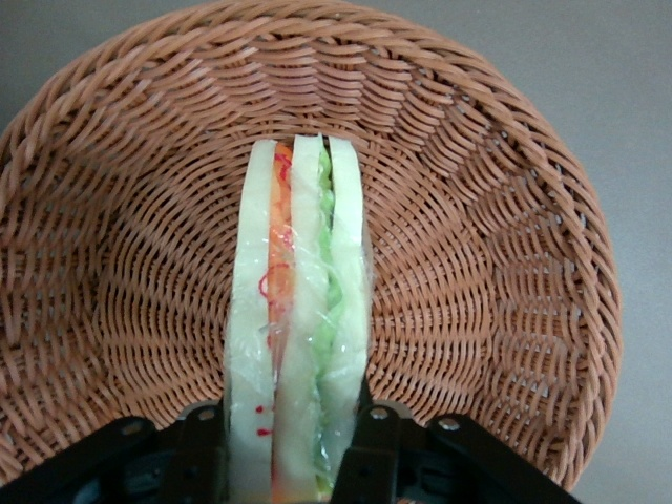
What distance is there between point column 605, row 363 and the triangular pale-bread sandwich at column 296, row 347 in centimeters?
14.0
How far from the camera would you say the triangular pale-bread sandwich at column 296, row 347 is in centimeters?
12.8
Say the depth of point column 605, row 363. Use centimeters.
17.7
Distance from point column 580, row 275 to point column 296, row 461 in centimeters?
13.5
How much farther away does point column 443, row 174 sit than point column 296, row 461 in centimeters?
8.0
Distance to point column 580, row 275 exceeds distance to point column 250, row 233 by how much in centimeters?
3.2
